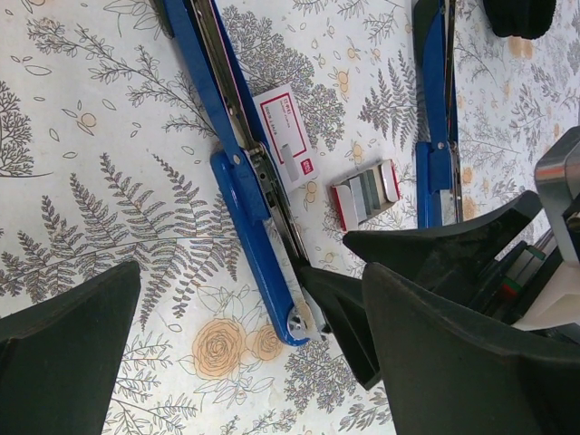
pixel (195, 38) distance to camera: 21 cm
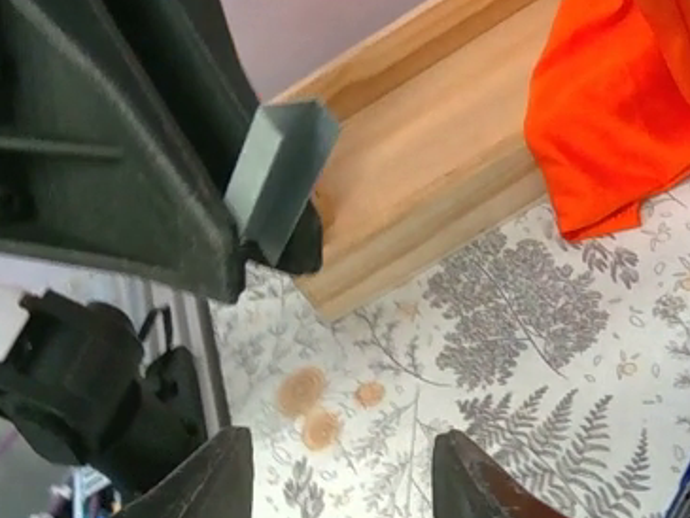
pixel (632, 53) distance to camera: 52 cm
